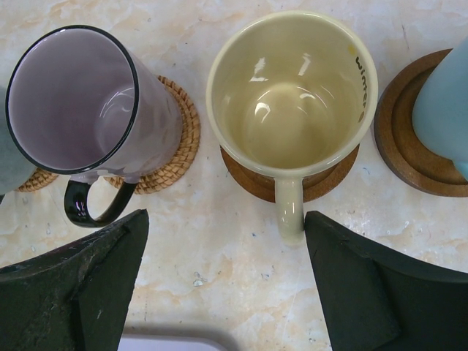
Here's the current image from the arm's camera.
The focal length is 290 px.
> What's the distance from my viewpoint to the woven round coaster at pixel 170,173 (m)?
0.246
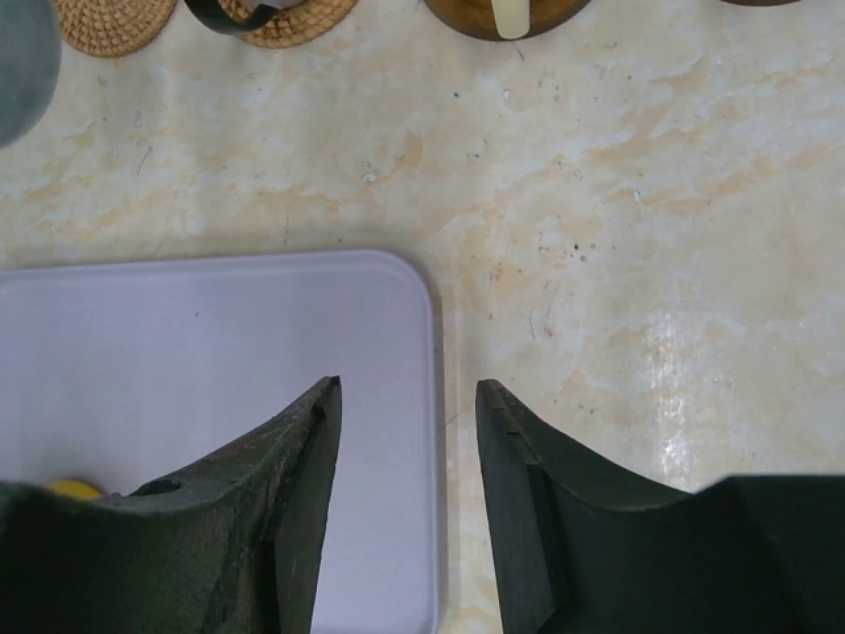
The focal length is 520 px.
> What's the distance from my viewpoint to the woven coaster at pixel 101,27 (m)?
0.314
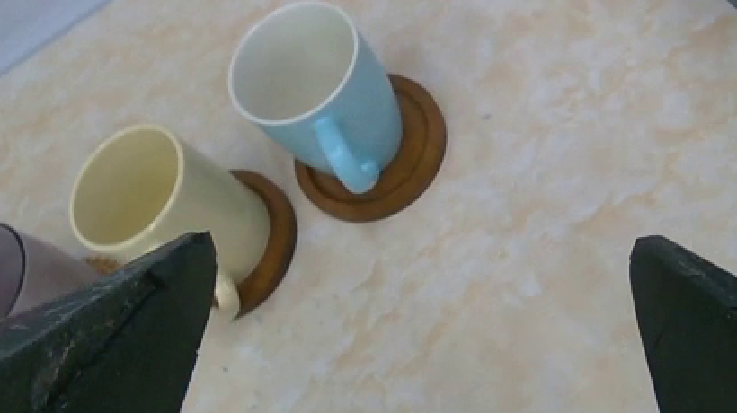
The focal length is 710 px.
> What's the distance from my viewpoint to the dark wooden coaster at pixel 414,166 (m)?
0.460
